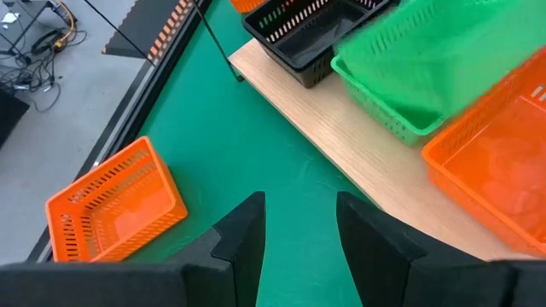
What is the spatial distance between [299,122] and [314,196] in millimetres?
91

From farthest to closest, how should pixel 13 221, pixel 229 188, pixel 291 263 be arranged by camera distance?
pixel 13 221 → pixel 229 188 → pixel 291 263

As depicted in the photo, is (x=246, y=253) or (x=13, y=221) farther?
(x=13, y=221)

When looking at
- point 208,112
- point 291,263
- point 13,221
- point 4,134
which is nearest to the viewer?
point 291,263

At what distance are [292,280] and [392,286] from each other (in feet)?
0.871

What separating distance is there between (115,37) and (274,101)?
244.0 centimetres

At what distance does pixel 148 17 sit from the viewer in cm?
210.2

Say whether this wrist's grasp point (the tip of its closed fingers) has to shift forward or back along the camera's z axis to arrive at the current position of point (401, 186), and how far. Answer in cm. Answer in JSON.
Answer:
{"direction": "forward", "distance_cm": 16.5}

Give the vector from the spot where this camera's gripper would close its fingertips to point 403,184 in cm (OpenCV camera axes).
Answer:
(11.8, 0.9, 16.6)

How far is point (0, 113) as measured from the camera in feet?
6.717

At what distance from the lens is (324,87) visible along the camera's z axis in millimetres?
339

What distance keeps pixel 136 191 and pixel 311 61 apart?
0.998ft

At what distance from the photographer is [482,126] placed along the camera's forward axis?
0.895 feet

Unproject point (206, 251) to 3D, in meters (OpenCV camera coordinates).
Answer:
(-0.015, 0.021, 0.061)

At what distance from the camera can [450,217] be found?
25.2cm

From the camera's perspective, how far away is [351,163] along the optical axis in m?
0.295

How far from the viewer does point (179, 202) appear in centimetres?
35.2

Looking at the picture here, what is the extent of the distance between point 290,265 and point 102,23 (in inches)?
111.14

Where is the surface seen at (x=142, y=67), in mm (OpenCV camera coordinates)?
(-959, -640, 1978)

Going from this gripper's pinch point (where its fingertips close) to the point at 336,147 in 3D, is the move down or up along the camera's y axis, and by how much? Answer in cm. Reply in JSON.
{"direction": "up", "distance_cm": 2.9}

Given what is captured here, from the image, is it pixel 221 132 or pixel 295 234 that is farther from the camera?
pixel 221 132

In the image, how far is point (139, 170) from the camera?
0.386 m

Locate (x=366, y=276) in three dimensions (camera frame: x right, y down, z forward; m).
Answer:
(0.026, 0.034, 0.078)

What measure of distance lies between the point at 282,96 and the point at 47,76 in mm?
2727

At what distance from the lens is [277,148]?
1.230 ft

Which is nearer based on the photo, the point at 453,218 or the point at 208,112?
the point at 453,218

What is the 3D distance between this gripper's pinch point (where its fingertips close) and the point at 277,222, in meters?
0.234
